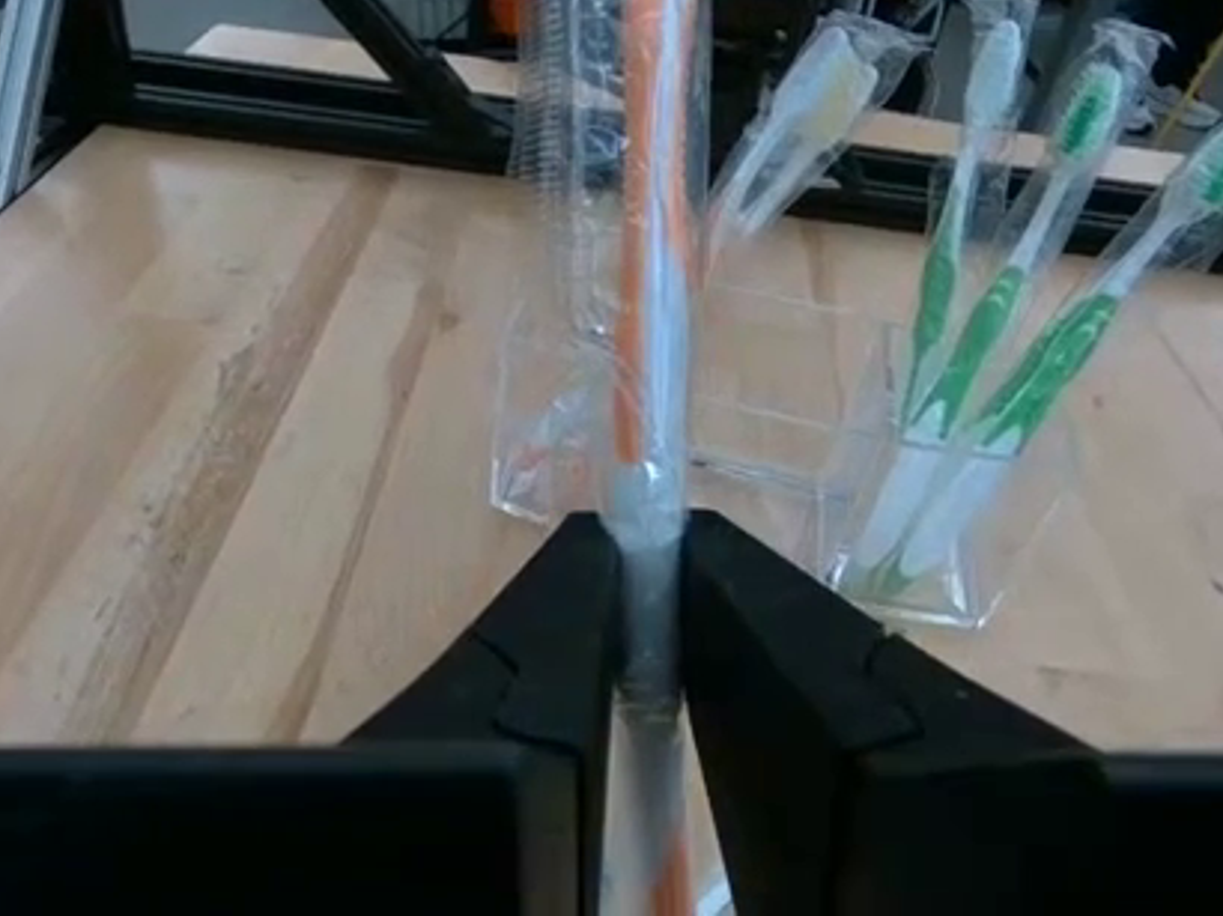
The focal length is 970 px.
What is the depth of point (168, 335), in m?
0.414
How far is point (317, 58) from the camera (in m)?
0.652
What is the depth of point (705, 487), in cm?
37.3
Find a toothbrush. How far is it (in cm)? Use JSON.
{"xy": [997, 64], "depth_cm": 29.6}
